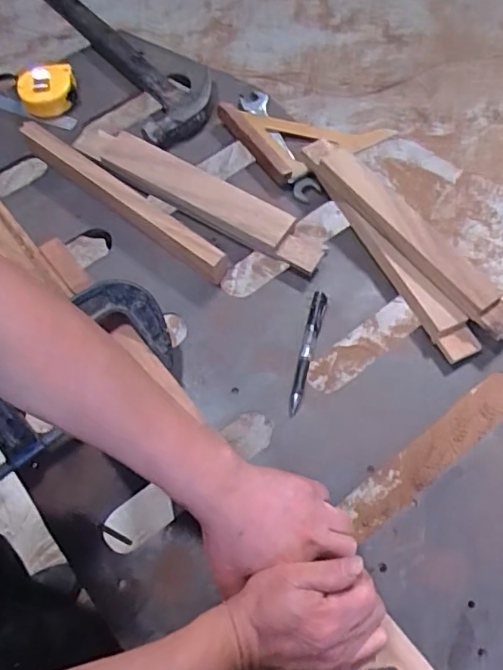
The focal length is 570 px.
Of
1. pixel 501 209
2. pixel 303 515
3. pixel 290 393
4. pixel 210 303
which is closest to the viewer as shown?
pixel 303 515

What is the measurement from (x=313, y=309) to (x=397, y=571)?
27.3 centimetres

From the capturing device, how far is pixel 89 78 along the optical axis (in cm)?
78.2

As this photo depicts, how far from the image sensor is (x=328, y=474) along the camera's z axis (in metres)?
0.55

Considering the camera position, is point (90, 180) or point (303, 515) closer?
point (303, 515)

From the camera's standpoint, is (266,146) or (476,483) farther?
(266,146)

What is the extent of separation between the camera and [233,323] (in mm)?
626

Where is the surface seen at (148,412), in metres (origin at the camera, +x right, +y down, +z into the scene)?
(-0.073, 0.056, 0.405)

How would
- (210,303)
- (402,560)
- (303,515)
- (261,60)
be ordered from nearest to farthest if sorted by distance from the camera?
(303,515)
(402,560)
(210,303)
(261,60)

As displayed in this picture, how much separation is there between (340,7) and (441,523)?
185.8cm

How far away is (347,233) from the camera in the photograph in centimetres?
66.4

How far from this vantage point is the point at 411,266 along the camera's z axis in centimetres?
61.2

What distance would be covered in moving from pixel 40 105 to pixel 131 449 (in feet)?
1.70

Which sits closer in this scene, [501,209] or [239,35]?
[501,209]

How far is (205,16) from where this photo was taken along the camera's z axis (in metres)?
1.91

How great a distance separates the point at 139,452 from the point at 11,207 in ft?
1.34

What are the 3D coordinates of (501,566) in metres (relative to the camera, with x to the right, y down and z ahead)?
(0.230, 0.213, 0.509)

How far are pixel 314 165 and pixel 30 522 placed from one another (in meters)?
1.02

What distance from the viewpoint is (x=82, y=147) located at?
27.64 inches

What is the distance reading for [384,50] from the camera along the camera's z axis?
1896mm

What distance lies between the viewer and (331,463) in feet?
1.81

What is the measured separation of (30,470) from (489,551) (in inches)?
17.29

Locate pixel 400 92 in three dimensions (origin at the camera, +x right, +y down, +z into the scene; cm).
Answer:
(46.1, -74.5, 180.6)
